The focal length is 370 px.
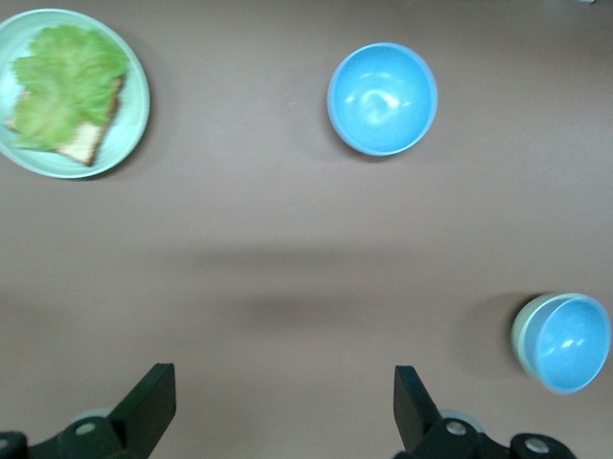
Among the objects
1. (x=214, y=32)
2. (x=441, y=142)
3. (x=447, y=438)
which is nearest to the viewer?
(x=447, y=438)

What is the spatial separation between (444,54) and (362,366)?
1.515 feet

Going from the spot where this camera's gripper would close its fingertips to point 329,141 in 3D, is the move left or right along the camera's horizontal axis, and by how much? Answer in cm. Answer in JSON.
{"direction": "right", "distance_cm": 3.7}

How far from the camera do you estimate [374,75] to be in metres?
0.490

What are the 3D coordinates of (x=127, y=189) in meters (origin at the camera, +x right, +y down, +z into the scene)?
(-0.243, -0.059, 0.493)

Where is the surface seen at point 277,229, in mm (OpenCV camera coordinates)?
(-45, -5, 517)

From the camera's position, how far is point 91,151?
1.525ft

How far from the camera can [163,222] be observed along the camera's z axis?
50.3 centimetres

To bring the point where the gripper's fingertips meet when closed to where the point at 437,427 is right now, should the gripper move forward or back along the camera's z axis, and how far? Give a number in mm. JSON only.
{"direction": "back", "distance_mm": 58}

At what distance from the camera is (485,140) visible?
527 mm

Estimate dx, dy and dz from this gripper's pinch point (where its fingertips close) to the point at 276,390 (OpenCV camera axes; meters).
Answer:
(-0.038, 0.169, 0.380)

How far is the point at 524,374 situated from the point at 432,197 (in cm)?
32.4

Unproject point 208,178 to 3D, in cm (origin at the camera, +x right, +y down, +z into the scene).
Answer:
(-13.6, -7.5, 50.1)

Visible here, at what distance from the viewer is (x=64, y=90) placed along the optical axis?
44.0 cm

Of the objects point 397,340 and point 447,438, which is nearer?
point 447,438

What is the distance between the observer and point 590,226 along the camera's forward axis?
55.7 cm

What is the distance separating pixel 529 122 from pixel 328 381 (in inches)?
18.76

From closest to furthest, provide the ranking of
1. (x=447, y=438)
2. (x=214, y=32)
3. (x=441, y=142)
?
(x=447, y=438), (x=214, y=32), (x=441, y=142)

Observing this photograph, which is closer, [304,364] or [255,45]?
[255,45]

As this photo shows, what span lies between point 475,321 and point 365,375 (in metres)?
0.186

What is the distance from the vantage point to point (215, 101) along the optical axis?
19.24 inches

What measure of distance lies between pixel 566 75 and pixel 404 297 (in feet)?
1.291

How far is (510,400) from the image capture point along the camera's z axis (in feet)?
1.920

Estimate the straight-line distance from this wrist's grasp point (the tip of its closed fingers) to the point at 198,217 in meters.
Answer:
0.379

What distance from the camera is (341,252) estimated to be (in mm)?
529

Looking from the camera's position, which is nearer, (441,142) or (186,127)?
(186,127)

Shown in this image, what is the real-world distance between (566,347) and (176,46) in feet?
2.330
